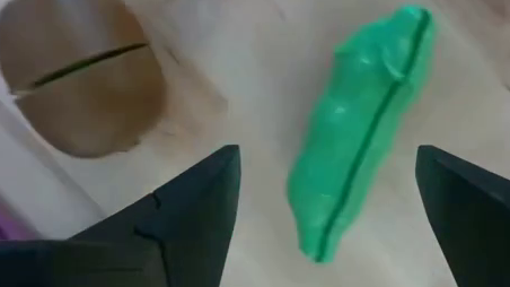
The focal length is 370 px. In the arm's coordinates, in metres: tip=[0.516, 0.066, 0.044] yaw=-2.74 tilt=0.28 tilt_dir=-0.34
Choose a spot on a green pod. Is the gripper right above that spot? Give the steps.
Green pod: pixel (361, 147)
Where the gripper would land: (345, 146)
Offset right in the image: about 0.005 m
Offset up in the image: about 0.000 m
Image right, in the arm's axes = (cos(yaw), sin(yaw)) = (cos(-2.74), sin(-2.74)) = (-0.920, -0.391)
Image up, in the arm's axes = (-sin(yaw), cos(yaw)) = (0.391, -0.920)
Move = offset right * image right + offset up * image up = 0.005 * (-0.920, -0.391) + 0.000 * (0.391, -0.920) = (-0.005, -0.002) m
Target = tip + move = (0.516, 0.066) + (-0.005, -0.002) = (0.511, 0.064) m
Distance to move = sqrt((-0.005)^2 + (-0.002)^2) = 0.005 m
Lined up (within 0.02 m)? 0.005 < 0.02, so yes
